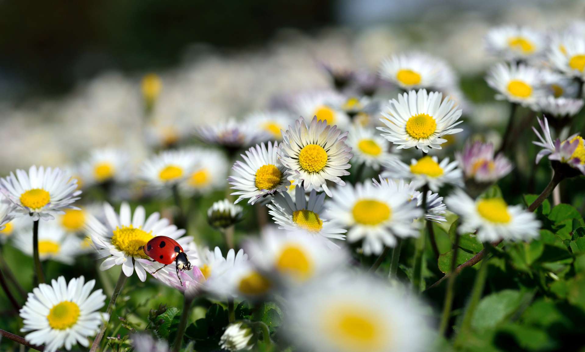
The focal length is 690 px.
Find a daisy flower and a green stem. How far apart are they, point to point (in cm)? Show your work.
Daisy flower: at (127, 236), depth ≈ 15.1 cm
Green stem: at (109, 310), depth ≈ 14.0 cm
Offset across the image ≈ 1.4 cm
Depth offset = 15.1 - 14.0 = 1.1 cm
Straight-line distance = sqrt(offset across the image^2 + depth offset^2) = sqrt(1.4^2 + 1.1^2) = 1.8 cm
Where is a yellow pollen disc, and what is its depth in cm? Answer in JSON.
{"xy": [131, 240], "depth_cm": 15.0}
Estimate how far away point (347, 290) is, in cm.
10.7
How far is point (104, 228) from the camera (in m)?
0.157
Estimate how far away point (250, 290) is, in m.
0.116
